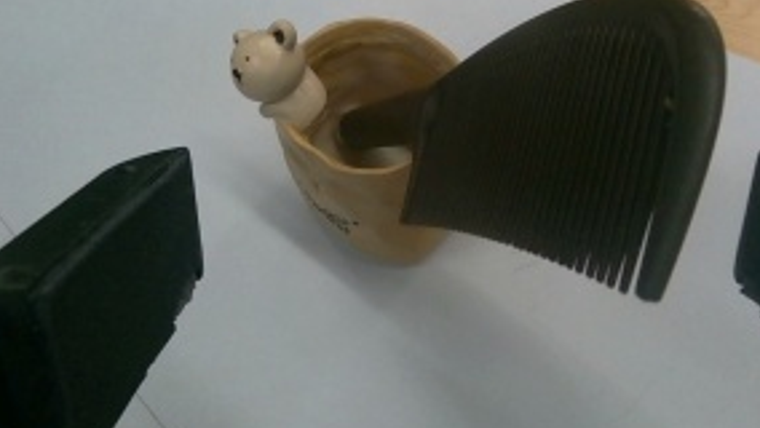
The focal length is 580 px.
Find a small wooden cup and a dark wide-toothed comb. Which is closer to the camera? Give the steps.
Small wooden cup: at (378, 57), depth ≈ 24.7 cm
Dark wide-toothed comb: at (557, 135), depth ≈ 10.8 cm
Comparison: 10.8 < 24.7
Closer: dark wide-toothed comb
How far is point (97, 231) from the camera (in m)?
0.069
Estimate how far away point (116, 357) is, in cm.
7.1
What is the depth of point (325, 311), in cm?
24.7
